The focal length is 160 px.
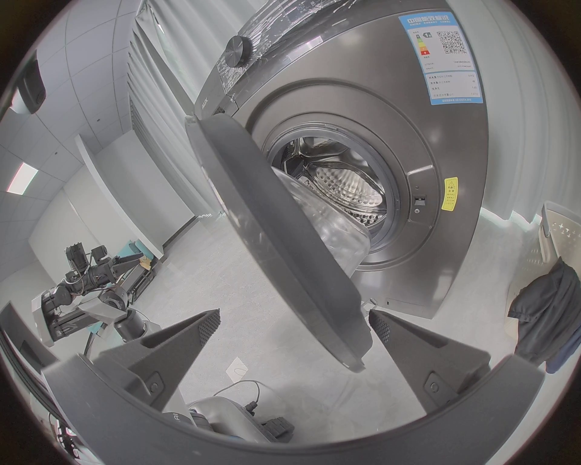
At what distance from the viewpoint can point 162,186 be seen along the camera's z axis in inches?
99.68

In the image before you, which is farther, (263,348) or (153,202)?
(153,202)

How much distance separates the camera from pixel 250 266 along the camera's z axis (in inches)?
42.94

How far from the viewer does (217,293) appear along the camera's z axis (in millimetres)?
1026

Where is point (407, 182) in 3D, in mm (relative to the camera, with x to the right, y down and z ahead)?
(179, -76, 202)

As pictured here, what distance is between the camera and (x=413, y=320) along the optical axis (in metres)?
0.414

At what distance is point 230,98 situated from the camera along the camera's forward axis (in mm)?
248

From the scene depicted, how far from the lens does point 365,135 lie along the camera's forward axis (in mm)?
193

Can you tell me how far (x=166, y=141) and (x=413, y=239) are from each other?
271.1 centimetres

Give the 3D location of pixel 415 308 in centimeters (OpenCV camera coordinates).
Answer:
(38.8, 23.6, 38.2)

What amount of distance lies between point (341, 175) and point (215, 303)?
107.4 centimetres

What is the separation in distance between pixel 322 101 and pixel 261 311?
85.2 cm

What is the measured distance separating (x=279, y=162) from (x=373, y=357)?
0.656 meters

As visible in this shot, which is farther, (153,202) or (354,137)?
(153,202)

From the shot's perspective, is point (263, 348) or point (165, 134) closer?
point (263, 348)

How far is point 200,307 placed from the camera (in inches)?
38.77

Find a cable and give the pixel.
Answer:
[258,388]

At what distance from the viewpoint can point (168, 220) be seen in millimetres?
2696
